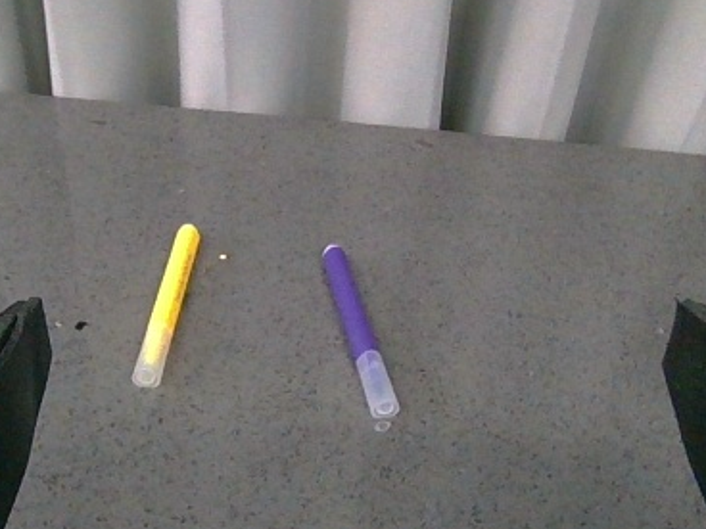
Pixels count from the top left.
Question: With pixel x increasing to the right, is the image centre's x minus the yellow-green pen at [150, 365]'s x-coordinate positive or negative?
Answer: positive

Question: Which piece, right or left, would the yellow-green pen at [150, 365] land in if the picture were sliced top to bottom at a point between the purple pen at [363, 345] and the yellow-green pen at [150, 365]?
Answer: left

